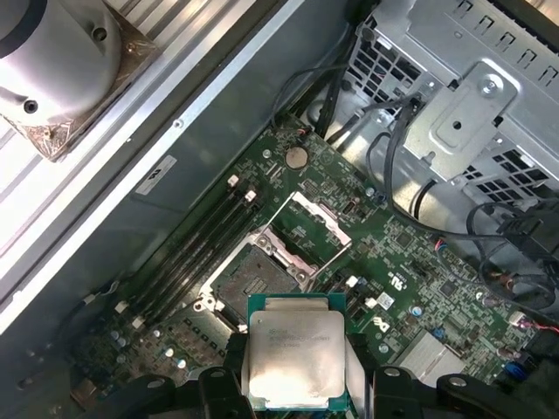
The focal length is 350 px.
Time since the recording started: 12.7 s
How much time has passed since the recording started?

12.7 s

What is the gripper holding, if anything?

A square processor chip

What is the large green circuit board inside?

A metal computer case

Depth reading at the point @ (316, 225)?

approx. 31.7 centimeters

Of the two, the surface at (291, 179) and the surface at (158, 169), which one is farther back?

the surface at (291, 179)

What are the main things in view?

Computer case, green circuit board, cables, processor chip, gripper

